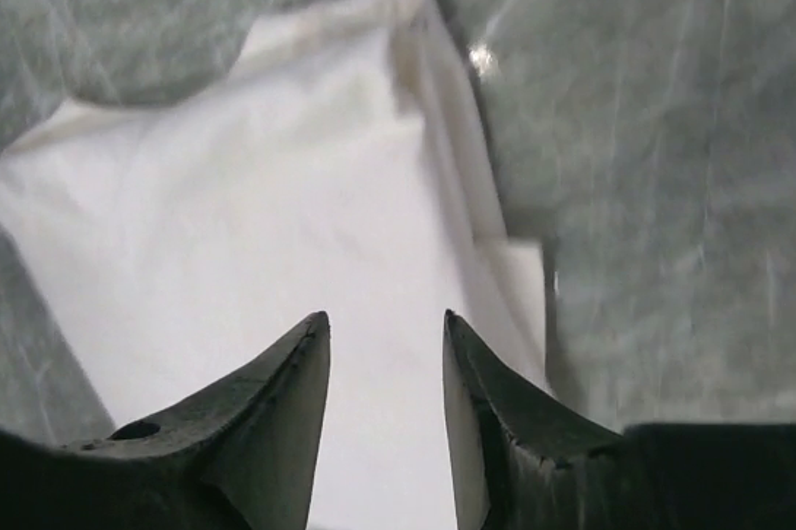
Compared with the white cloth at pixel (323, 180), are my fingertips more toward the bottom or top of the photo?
bottom
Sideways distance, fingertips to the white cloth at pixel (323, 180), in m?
0.026 meters left
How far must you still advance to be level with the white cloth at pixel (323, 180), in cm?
8.1 centimeters
